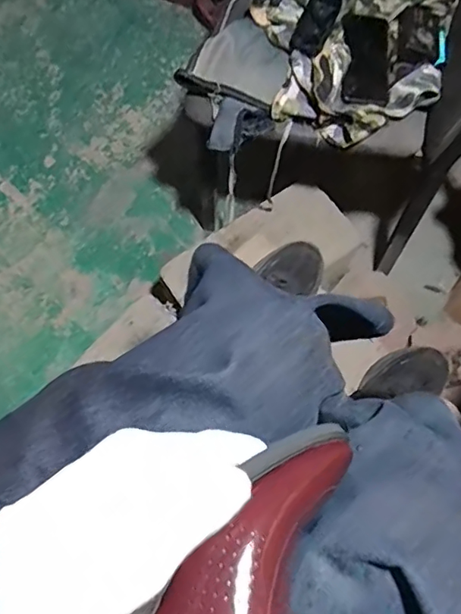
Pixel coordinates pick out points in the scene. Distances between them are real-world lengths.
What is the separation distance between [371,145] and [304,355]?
64.2 centimetres

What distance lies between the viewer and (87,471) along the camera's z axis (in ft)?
0.905

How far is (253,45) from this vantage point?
853 mm

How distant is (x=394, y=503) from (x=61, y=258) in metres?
1.100

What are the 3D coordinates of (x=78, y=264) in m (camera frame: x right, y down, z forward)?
(-0.375, -0.106, 1.249)

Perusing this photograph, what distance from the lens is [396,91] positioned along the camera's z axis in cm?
83.6

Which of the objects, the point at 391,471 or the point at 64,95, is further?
the point at 64,95

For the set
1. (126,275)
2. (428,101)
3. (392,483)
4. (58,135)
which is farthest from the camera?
(58,135)

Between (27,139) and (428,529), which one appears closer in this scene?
(428,529)

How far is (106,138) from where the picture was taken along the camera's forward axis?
1.367 meters

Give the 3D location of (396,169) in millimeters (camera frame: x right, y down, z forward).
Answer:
(343, -285, 1060)

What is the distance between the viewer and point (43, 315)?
1.197m

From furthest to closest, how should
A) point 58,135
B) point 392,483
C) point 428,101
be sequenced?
point 58,135 → point 428,101 → point 392,483

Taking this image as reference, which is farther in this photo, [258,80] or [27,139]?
[27,139]

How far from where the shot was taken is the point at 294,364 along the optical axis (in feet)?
1.109

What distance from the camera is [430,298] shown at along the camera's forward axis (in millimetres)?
1233

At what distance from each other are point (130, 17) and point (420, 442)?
1.497m

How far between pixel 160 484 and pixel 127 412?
0.064 m

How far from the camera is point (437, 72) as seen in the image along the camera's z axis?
0.829 m

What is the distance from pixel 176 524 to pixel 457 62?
823 millimetres

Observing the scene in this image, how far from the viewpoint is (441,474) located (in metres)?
0.329

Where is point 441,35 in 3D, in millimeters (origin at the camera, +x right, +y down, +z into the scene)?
(360, -463, 874)

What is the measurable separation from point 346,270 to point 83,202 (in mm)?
684
